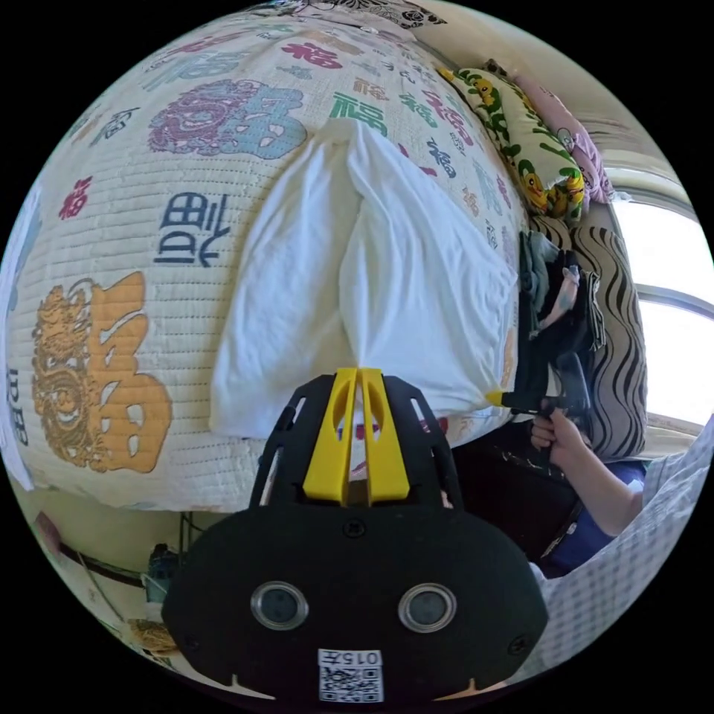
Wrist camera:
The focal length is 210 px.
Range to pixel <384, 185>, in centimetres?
16.0
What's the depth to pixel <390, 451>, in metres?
0.073
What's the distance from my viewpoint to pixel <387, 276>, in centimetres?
17.6
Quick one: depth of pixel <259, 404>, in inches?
5.7
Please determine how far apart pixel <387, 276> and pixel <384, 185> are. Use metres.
0.098
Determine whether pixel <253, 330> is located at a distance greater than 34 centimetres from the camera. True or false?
false
